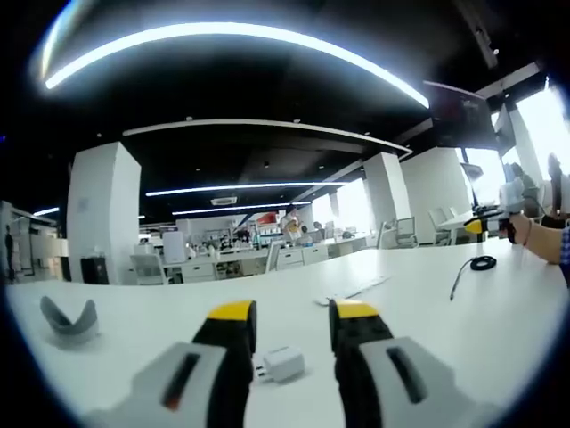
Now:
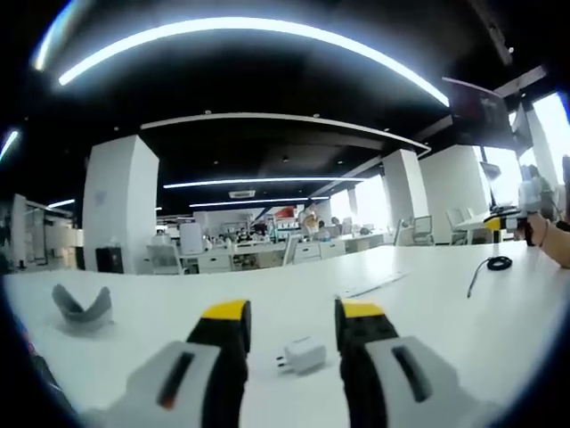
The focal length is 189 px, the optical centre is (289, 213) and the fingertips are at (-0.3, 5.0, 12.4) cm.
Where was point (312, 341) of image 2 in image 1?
[289, 351]
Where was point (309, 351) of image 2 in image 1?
[286, 361]
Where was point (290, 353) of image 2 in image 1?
[269, 363]
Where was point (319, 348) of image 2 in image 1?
[295, 358]
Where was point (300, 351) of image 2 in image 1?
[277, 362]
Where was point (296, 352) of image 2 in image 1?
[273, 362]
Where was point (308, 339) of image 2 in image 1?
[286, 349]
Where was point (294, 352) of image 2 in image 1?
[272, 362]
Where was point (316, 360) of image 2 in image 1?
[294, 370]
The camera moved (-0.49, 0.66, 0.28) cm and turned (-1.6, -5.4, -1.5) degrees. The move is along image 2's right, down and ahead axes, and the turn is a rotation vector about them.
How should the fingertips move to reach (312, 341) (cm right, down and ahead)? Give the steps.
Same point in image 1: (289, 351)
Lens distortion: too large to triangulate
Estimated depth ≈ 20.7 cm
Right of the camera ≈ 3.0 cm
Down from the camera ≈ 17.0 cm
Offset = (right, down, depth) − fingertips = (3.0, 17.0, 20.7) − (-0.3, 5.0, 12.4) = (3.3, 12.0, 8.3) cm
Between the fingers? no
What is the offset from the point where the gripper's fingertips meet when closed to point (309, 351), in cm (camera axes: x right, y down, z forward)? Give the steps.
Same point in image 1: (286, 361)
Lens distortion: too large to triangulate
Estimated depth ≈ 18.7 cm
Right of the camera ≈ 2.5 cm
Down from the camera ≈ 17.0 cm
Offset = (right, down, depth) − fingertips = (2.5, 17.0, 18.7) − (-0.3, 5.0, 12.4) = (2.8, 12.0, 6.3) cm
Between the fingers? no
